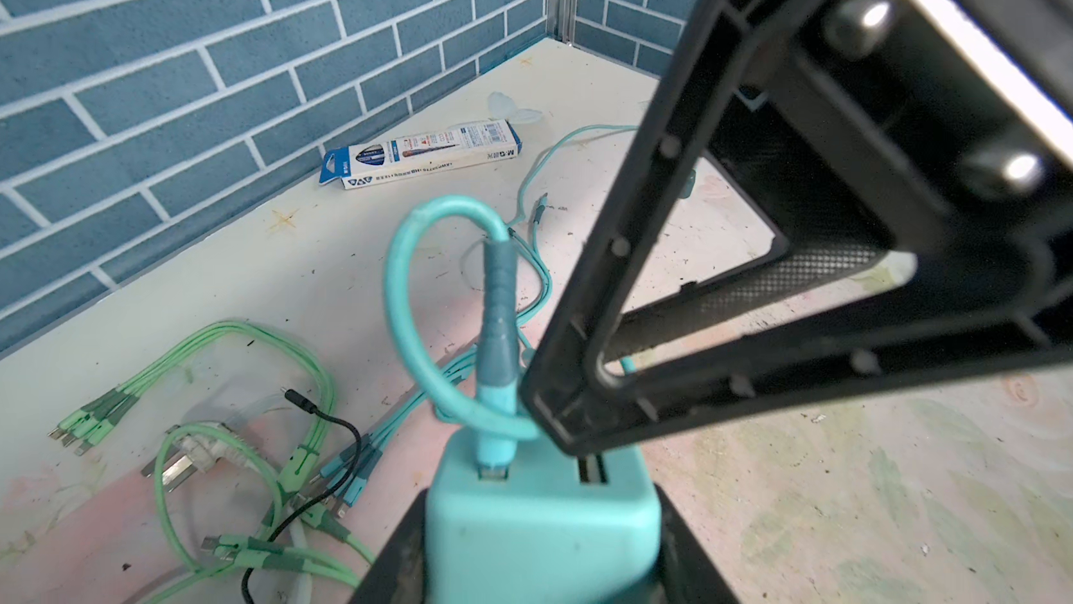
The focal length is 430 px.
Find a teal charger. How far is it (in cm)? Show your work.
Pixel: (550, 532)
Edges: (426, 516), (661, 516)
Size in the image = 661 - 426 = 235 px
Physical size ~ 3.9 cm
Distance from the camera = focal length * physical size / size in the image = 430 * 3.9 / 235 = 7.1 cm
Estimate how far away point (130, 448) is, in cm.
28.2
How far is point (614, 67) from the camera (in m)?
0.606
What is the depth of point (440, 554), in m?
0.072
